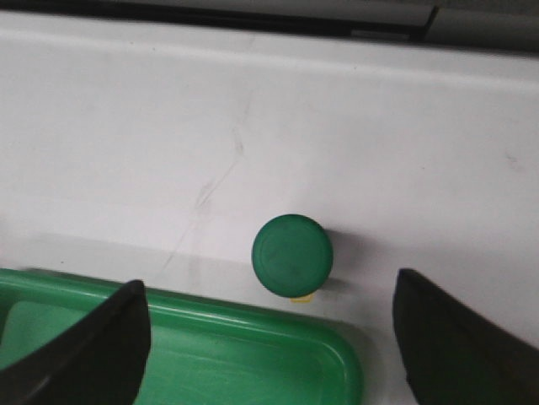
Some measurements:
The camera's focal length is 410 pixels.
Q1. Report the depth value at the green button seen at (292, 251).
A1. 19.6 cm

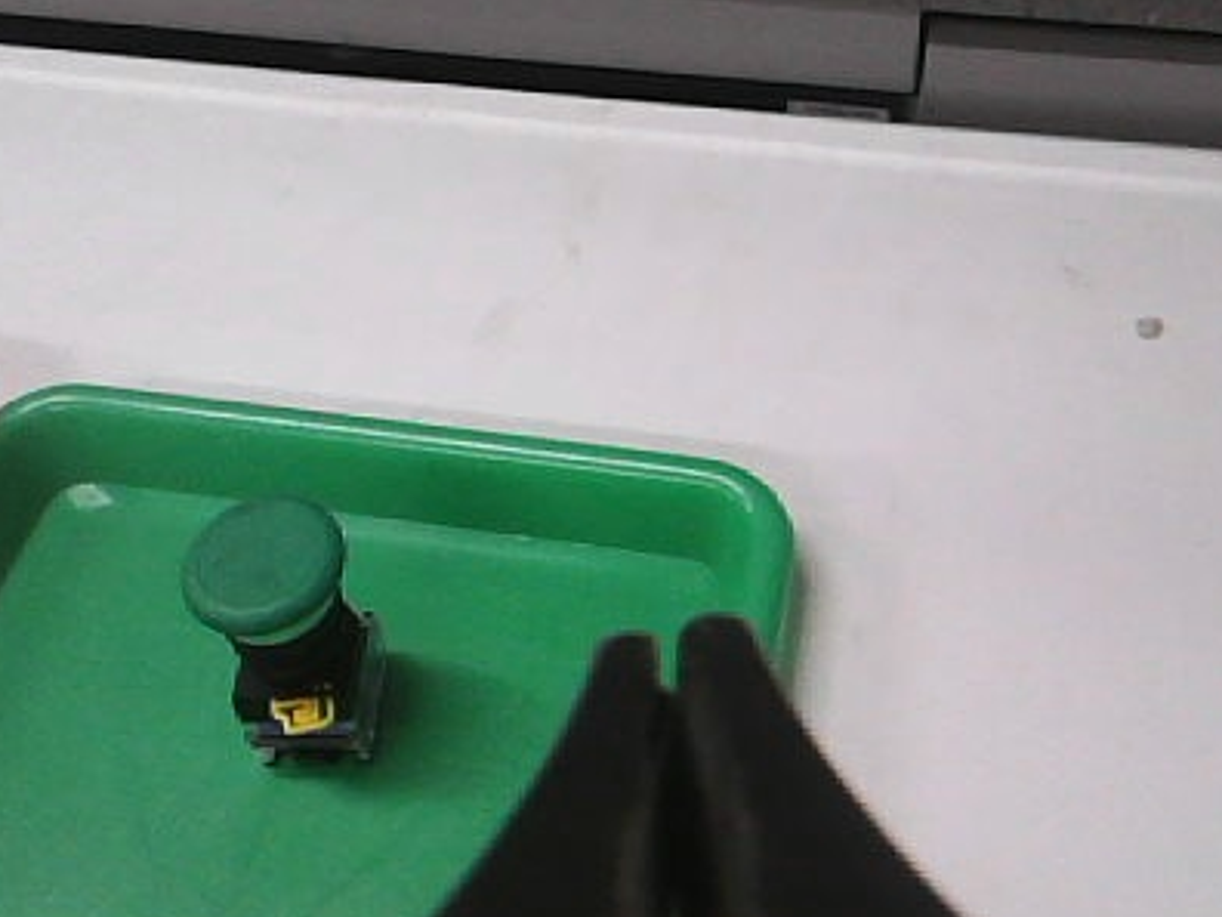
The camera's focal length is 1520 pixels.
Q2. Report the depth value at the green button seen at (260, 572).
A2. 35.9 cm

